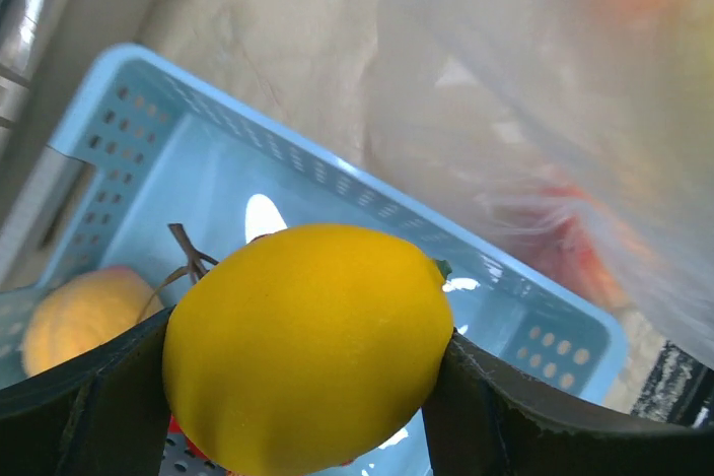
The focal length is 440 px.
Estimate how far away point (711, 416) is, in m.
0.292
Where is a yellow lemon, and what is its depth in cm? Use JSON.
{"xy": [308, 345], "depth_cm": 9.8}
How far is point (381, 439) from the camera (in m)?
0.109
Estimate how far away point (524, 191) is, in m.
0.293
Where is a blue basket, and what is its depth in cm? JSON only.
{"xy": [313, 162], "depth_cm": 22.9}
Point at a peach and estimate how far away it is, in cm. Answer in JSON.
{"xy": [79, 314], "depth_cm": 23.1}
